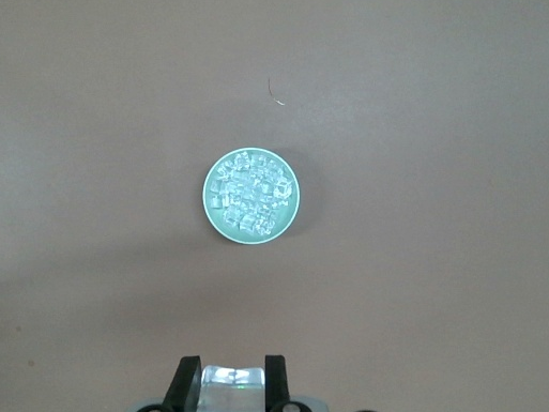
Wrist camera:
From where this photo was taken, how far away is the surface at (174, 54)? Report lengths in m. Roughly is fine. Answer: About 0.61 m.
Distance between the surface at (395, 346) and the surface at (168, 409) please
Report lengths in m. Roughly is fine. Answer: About 0.61 m.
Work out how far the surface at (395, 346) is from the camera's viewpoint. Report lengths in m. Roughly is fine. Answer: About 0.66 m.
Based on this photo, what's the distance between the surface at (174, 54) and the surface at (354, 248)? Report lengths in m. Roughly is fine. Answer: About 0.39 m.
Would you say the surface at (354, 248) is behind the surface at (168, 409), depth-wise, from the camera's view? Reply YES or NO. Answer: YES.
Give me the depth of the surface at (414, 378). Report lengths in m. Roughly is fine. Answer: About 0.67 m.
